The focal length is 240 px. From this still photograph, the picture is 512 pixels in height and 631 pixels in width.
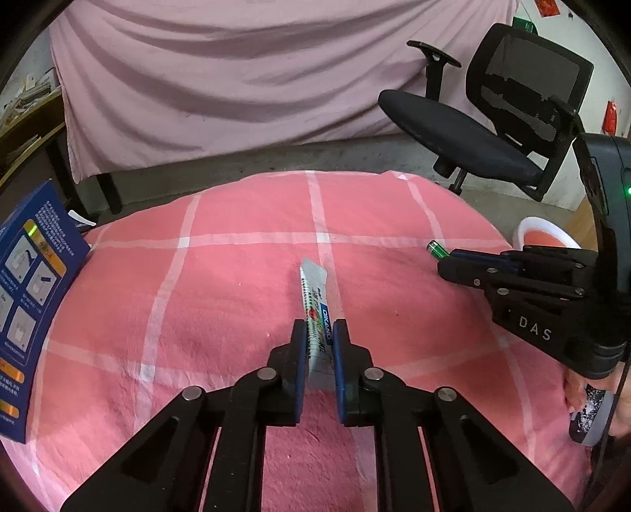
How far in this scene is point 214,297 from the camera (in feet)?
0.43

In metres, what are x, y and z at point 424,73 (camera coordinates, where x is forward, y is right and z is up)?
(0.605, 0.389, 0.697)

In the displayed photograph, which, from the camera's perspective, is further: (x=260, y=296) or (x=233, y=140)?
(x=233, y=140)

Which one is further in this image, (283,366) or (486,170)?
(486,170)

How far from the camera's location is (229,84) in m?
0.59

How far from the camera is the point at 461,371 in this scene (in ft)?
0.35

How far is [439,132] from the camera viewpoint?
40.4 cm

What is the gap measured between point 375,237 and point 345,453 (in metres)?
0.14

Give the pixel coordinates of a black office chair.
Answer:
(453, 121)

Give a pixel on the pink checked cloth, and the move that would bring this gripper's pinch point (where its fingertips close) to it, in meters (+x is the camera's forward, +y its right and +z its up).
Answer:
(221, 284), offset (0.007, -0.057, 0.024)

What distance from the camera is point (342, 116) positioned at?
2.435 ft

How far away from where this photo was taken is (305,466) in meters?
0.07

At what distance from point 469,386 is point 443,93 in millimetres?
1043

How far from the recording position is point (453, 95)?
0.69 m

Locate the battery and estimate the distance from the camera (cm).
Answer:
(434, 249), 17.1 cm

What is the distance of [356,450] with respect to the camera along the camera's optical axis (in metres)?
0.08

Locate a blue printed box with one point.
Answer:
(28,299)

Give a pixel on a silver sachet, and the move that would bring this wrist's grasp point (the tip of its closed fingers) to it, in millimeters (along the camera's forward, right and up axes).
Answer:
(313, 299), offset (-2, -2, 17)

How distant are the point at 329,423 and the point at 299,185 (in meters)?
0.18

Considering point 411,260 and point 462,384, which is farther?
point 411,260

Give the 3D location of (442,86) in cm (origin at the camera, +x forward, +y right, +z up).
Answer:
(65.7, 49.1, 70.2)

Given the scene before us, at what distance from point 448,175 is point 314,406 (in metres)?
0.71
